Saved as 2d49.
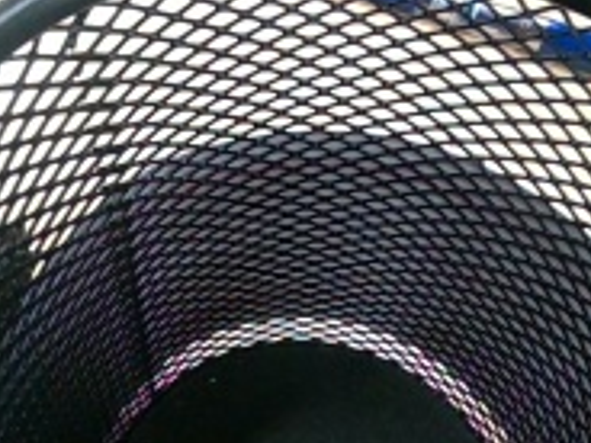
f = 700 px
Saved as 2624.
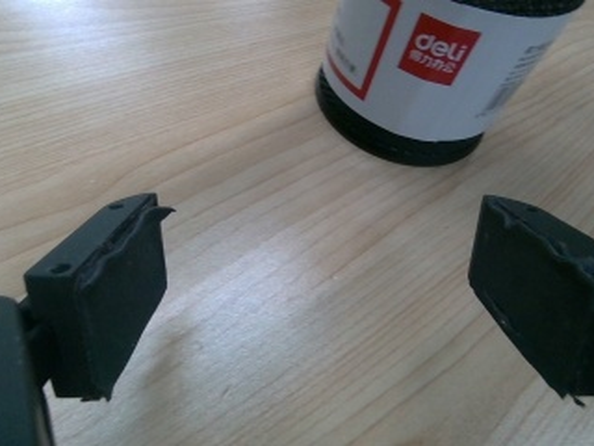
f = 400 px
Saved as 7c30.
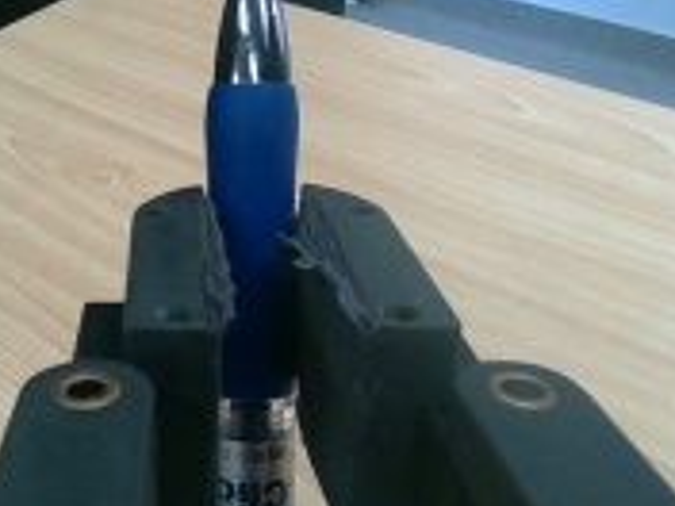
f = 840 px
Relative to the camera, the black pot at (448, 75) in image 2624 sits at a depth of 13.9 centimetres.
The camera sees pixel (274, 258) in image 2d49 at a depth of 16.3 centimetres.
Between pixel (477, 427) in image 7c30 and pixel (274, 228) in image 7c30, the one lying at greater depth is pixel (274, 228) in image 7c30.
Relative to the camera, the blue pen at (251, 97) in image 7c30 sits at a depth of 10.2 centimetres.
